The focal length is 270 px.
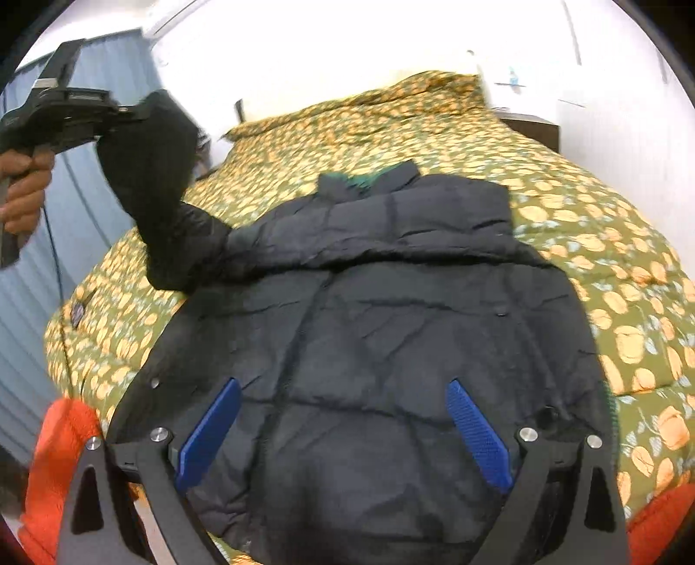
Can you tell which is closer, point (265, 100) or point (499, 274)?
point (499, 274)

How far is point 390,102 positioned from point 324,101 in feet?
1.432

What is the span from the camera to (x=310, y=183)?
65.7 centimetres

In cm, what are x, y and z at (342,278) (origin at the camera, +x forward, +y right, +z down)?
(28.6, 0.1, -2.3)

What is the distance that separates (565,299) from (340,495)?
21.9 cm

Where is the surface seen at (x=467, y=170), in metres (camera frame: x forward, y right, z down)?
(0.482, 0.272, -0.279)

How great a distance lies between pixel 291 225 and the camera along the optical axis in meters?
0.416

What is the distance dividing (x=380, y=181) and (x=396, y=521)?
493 mm

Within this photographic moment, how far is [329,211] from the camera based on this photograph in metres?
0.427

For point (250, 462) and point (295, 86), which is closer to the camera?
point (250, 462)

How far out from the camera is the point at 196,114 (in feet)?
5.458

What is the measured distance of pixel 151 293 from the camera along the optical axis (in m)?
0.455

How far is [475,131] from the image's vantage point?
76.4cm

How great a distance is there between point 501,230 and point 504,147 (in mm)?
529

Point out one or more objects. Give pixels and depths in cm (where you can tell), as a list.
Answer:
- orange garment (57, 456)
- blue curtain (87, 217)
- black puffer jacket (391, 326): 21.0 cm

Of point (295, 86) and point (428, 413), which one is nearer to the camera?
point (428, 413)

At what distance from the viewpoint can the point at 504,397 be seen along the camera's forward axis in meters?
0.142

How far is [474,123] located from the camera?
884 mm
